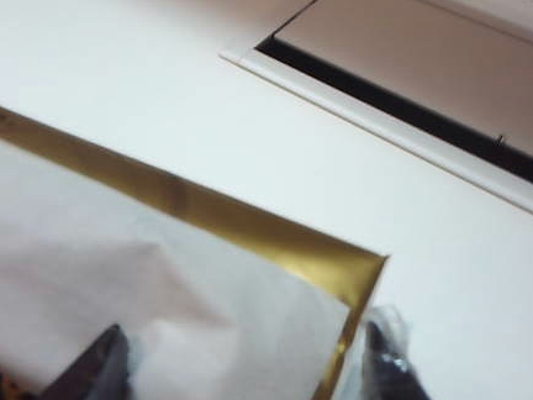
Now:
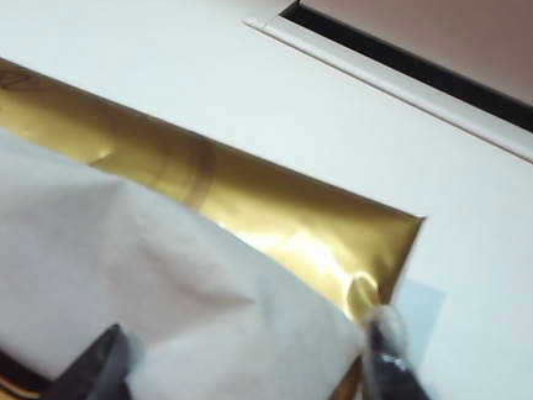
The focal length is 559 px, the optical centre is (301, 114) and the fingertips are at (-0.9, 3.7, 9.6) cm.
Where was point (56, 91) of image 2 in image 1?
[30, 132]
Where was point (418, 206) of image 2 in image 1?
[384, 240]
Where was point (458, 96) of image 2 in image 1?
[419, 126]
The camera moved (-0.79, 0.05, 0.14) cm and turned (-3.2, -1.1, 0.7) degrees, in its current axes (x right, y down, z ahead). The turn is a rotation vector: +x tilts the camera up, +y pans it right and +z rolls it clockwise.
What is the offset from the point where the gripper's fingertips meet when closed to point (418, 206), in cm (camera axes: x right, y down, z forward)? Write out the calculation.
In image 1: (384, 240)
Lens distortion: small
Without the rotation = (384, 240) rotated by (3.2, 1.1, -0.7) degrees = (395, 207)
Shift in x = 395 − 418 = -23 px
Pixels from centre = 395 − 301 = 94 px
Depth = (focal length × move right − pixels from centre × move ahead) / shift = (559 × (-0.79) − 94 × 0.14) / (-23) = (-441.61 − 13.16) / (-23) = -454.77 / (-23) = 19.8 cm
Right of the camera = (x − centre x) × depth / focal length = (418 − 301) × 19.8 / 559 = 4.1 cm
Down from the camera = (y − centre y) × depth / focal length = (206 − 114) × 19.8 / 559 = 3.3 cm
From the fingertips = (right, down, depth) − fingertips = (4.1, 3.3, 19.8) − (-0.9, 3.7, 9.6) = (5.0, -0.4, 10.2) cm
If I closed now, would that point be between the fingertips? no
